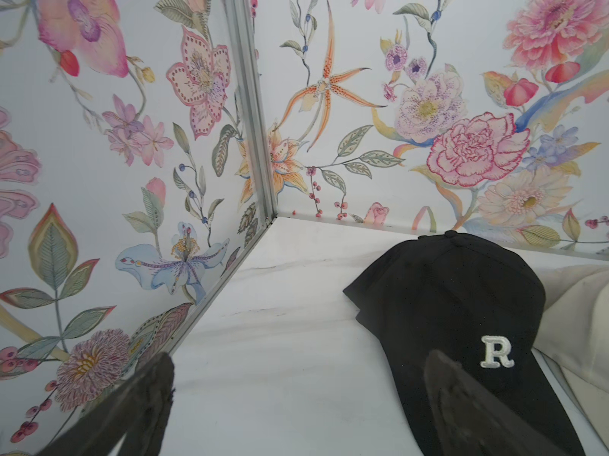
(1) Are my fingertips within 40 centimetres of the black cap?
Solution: yes
